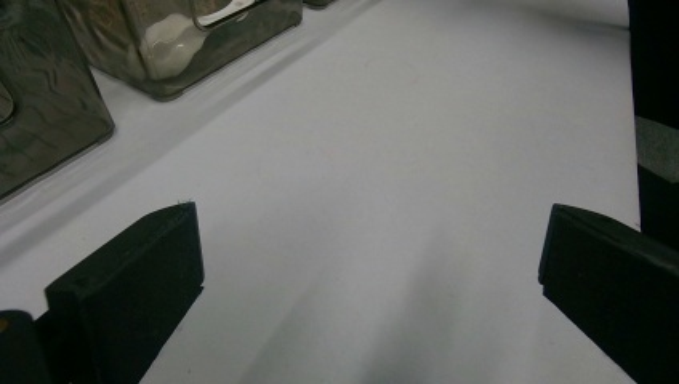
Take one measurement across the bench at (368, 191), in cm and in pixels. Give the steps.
True span ≈ 31.5 cm
Edges: (24, 191), (636, 191)
Apparent span = 636 - 24 = 612 px
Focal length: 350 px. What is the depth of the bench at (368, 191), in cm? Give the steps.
Distance = focal length × true span / apparent span = 350 × 31.5 / 612 = 18.0 cm
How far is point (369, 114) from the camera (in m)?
0.220
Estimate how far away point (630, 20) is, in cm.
37.7
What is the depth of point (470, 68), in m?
0.272
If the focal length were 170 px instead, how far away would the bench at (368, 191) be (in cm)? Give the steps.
Distance = focal length × true span / apparent span = 170 × 31.5 / 612 = 8.8 cm
